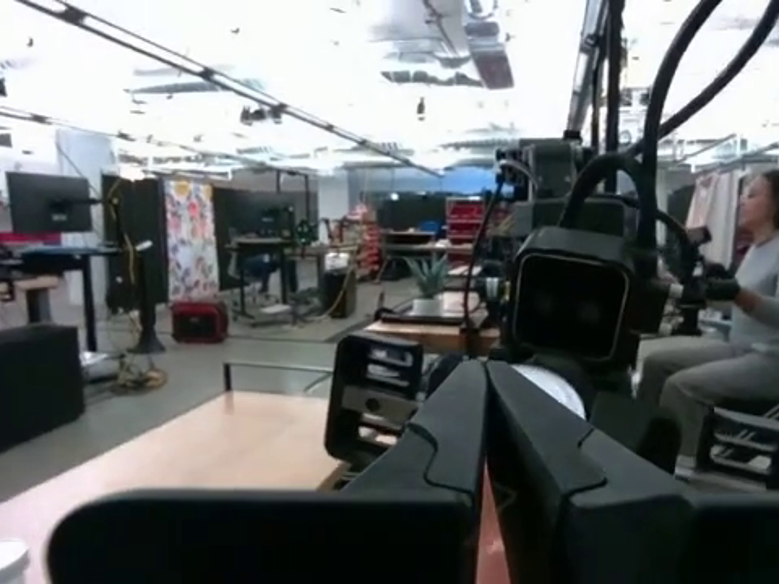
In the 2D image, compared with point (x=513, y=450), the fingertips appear higher.
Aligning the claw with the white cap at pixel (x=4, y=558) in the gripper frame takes 7.1 inches to the left and 4.3 inches down.
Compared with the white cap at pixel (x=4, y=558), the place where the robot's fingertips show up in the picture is higher.
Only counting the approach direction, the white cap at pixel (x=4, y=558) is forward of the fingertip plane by 2.2 inches.
